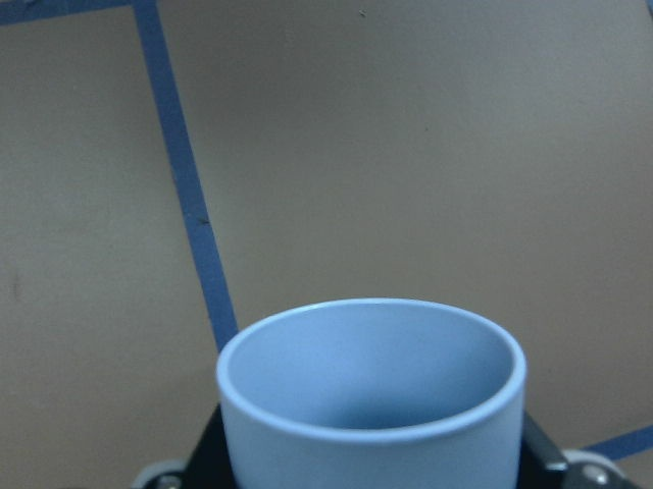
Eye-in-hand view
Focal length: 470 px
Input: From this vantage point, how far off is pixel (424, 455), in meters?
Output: 0.113 m.
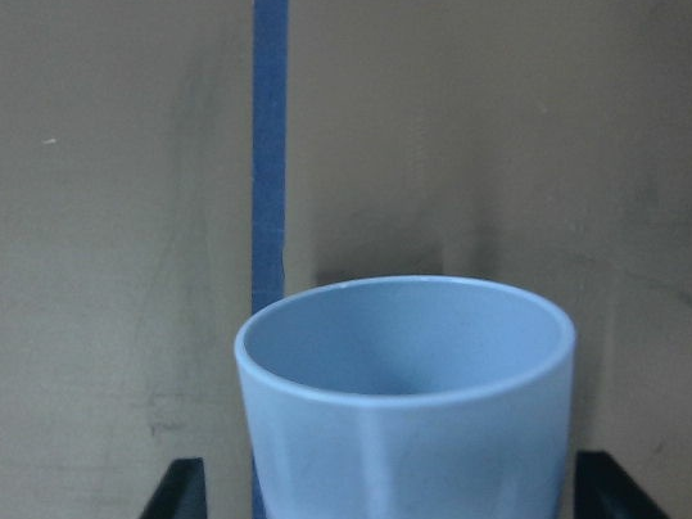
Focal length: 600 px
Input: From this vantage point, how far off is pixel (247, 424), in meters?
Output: 0.190 m.
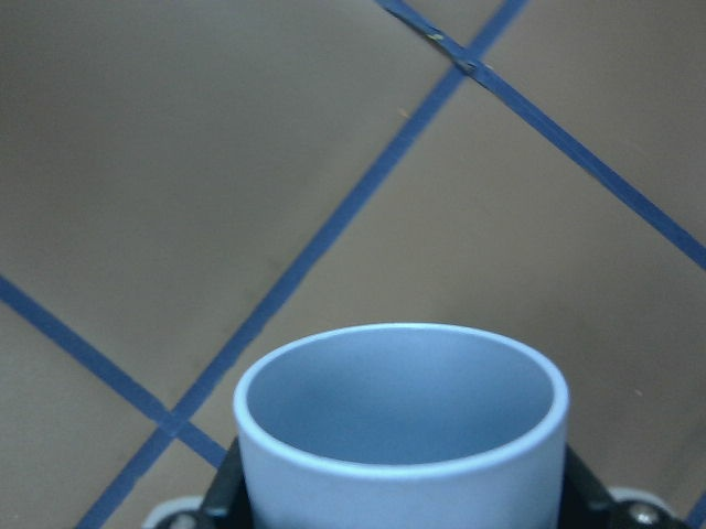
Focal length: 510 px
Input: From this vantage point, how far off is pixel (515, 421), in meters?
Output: 0.145 m.
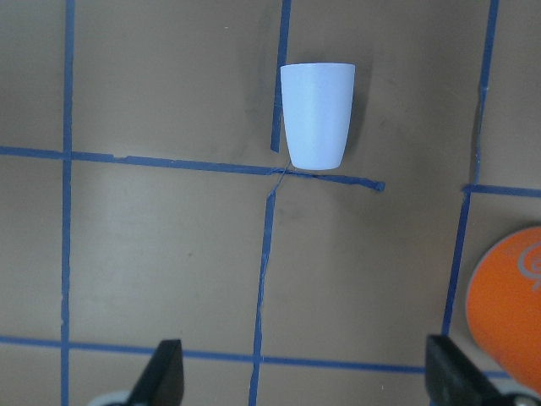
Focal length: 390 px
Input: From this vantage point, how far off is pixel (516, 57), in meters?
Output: 0.450 m.
